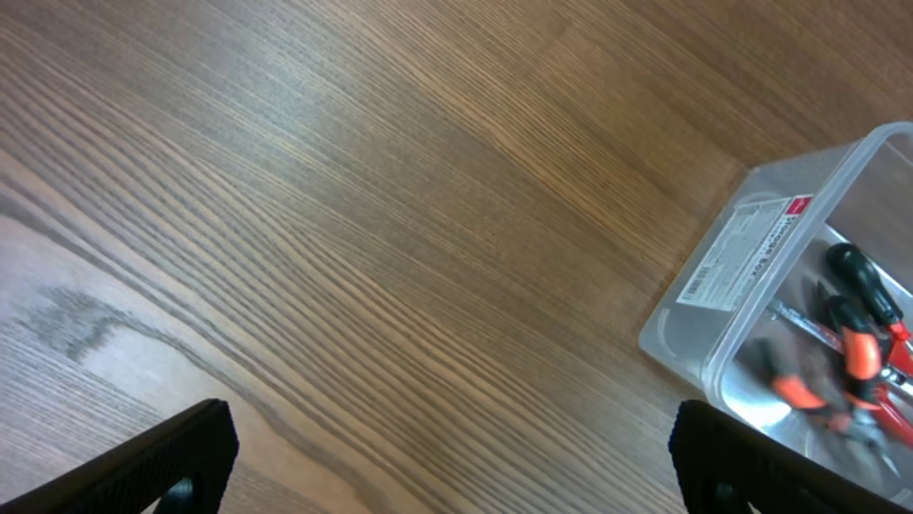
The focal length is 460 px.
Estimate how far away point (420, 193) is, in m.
0.309
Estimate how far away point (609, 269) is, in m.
0.328
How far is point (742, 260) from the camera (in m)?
0.267
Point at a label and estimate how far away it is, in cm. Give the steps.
Pixel: (752, 234)
Edge pixels: (703, 307), (777, 200)
Span in pixels = √((777 - 703)² + (307 - 200)²) = 130 px
True span ≈ 7.7 cm
Distance from the camera = focal length × true span / span in pixels = 460 × 7.7 / 130 = 27.2 cm
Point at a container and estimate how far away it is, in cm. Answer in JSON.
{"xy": [819, 199], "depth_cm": 23.4}
